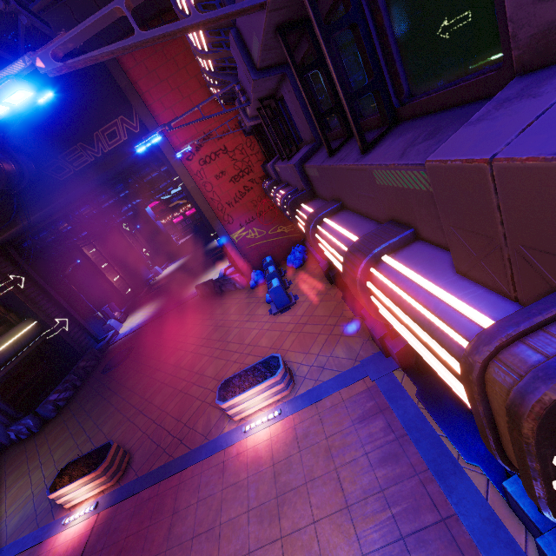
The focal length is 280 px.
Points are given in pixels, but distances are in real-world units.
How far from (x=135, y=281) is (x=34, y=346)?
47.3 ft

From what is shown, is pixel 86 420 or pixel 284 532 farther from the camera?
pixel 86 420

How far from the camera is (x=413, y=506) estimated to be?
15.3ft

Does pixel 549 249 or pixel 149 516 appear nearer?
pixel 549 249

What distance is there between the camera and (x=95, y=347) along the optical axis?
21.2m

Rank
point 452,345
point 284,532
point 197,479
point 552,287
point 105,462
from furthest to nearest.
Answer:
point 105,462
point 197,479
point 284,532
point 452,345
point 552,287

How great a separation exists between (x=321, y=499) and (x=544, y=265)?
616 cm

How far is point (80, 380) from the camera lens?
671 inches

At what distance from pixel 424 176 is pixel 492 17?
0.95m

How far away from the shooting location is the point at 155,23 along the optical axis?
471 inches

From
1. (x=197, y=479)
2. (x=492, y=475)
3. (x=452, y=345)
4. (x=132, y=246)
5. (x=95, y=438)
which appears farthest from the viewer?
(x=132, y=246)

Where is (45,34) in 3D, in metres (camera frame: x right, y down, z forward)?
(-10.19, -10.68, 12.19)

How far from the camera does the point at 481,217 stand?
4.31 ft

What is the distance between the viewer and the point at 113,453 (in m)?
8.68

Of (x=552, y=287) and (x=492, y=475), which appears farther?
(x=492, y=475)

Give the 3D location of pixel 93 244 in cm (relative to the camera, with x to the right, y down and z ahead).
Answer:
(-1821, -330, 2742)

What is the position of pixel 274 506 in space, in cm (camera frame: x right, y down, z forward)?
(-6, 473, 576)

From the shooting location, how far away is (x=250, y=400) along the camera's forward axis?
790cm

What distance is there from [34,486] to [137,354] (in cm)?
683

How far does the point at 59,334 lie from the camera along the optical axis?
62.2 ft

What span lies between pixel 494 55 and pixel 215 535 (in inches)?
331

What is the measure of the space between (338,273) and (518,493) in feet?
26.6

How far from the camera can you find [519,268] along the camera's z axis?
1.26m
